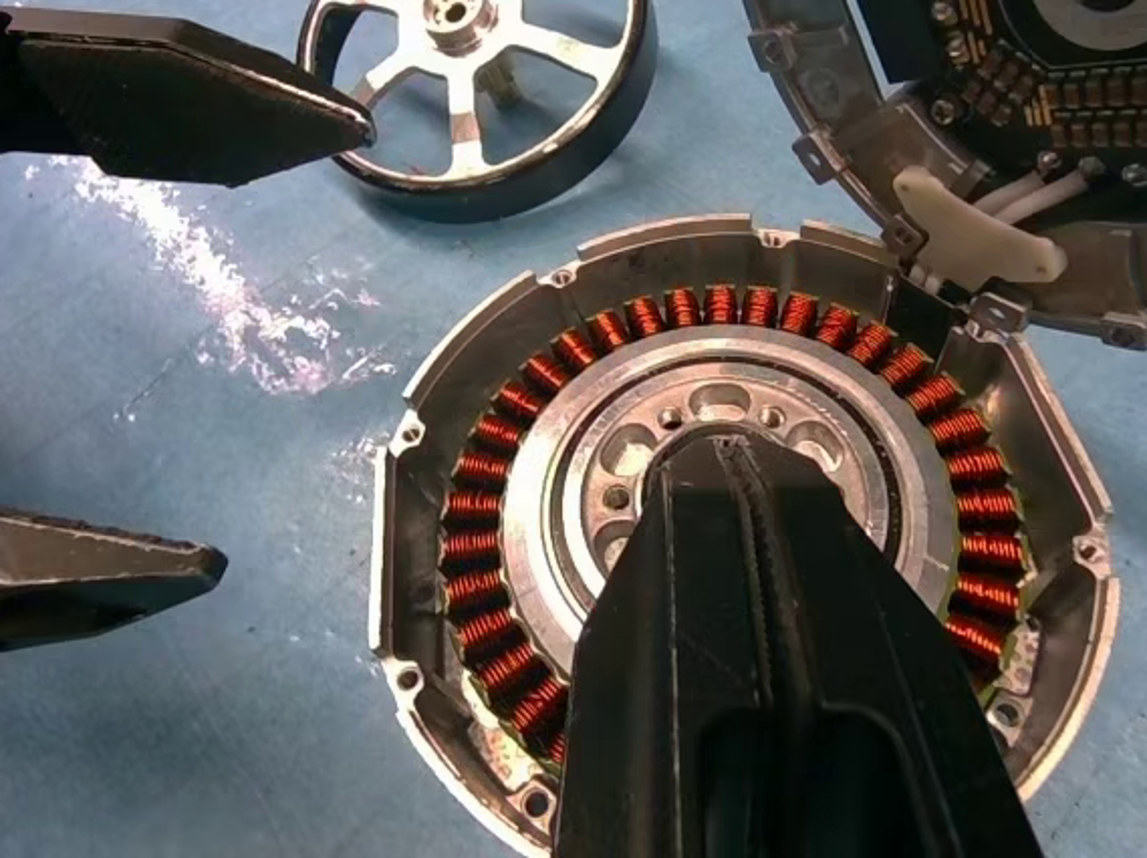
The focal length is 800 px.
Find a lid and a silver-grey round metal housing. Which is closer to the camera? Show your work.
Lid: pixel (1051, 107), depth: about 9.2 cm
Silver-grey round metal housing: pixel (458, 21), depth: about 18.4 cm
Comparison: 9.2 < 18.4
Closer: lid
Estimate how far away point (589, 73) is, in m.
0.176
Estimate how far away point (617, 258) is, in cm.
13.3
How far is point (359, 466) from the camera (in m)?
0.155
